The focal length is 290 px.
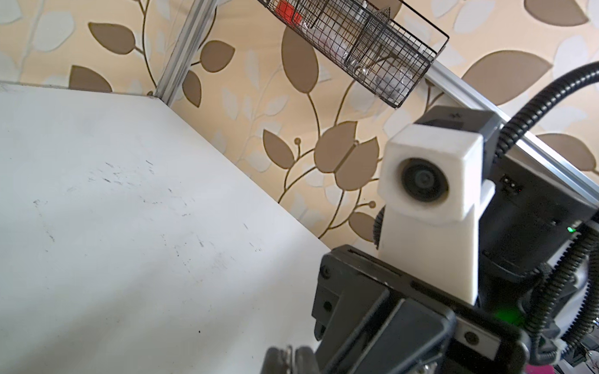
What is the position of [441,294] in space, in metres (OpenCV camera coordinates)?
(0.069, 0.050, 0.142)

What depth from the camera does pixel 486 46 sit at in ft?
1.89

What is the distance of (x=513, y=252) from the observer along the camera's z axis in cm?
17.5

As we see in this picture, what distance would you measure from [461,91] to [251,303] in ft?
1.75

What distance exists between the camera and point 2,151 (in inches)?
13.00

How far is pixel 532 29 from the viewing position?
55.4 cm

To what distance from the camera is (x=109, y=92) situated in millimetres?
623

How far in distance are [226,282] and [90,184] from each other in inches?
8.54

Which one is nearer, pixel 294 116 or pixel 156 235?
pixel 156 235

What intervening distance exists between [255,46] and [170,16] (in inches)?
7.63

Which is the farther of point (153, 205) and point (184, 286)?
point (153, 205)

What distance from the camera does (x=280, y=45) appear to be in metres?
0.68

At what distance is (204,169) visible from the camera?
23.12 inches

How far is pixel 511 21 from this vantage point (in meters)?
0.56

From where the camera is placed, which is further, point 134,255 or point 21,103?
point 21,103

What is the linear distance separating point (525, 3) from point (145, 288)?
750 mm

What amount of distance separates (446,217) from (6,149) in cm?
46.7

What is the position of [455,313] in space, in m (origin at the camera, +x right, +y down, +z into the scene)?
(0.071, 0.054, 0.132)

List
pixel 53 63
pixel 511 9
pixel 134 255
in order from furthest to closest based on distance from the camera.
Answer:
pixel 511 9, pixel 53 63, pixel 134 255

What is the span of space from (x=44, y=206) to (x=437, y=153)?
390 millimetres

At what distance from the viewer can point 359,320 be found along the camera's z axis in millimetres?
125

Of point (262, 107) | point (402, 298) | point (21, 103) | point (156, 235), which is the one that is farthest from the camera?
point (262, 107)

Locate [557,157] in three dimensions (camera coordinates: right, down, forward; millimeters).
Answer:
(469, -49, 549)
